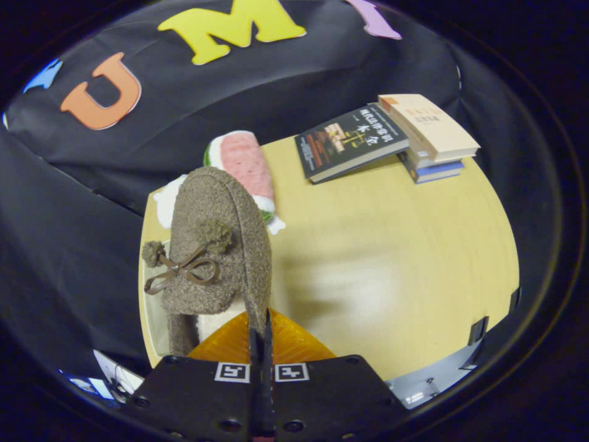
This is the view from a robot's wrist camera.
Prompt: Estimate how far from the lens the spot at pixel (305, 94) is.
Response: Approximately 537 millimeters

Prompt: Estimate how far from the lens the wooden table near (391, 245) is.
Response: Approximately 378 millimeters

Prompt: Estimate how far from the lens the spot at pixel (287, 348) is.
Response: Approximately 82 millimeters

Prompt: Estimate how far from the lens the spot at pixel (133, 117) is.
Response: Approximately 413 millimeters

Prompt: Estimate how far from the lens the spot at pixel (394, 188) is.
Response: Approximately 433 millimeters

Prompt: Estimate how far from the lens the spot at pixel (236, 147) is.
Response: Approximately 439 millimeters

